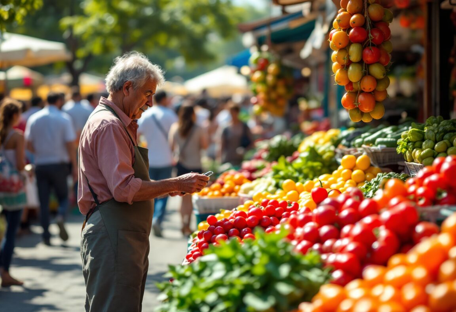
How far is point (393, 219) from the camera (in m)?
2.408
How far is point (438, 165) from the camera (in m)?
2.709
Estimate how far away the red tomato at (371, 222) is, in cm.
249.2
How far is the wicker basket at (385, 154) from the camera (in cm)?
456.6
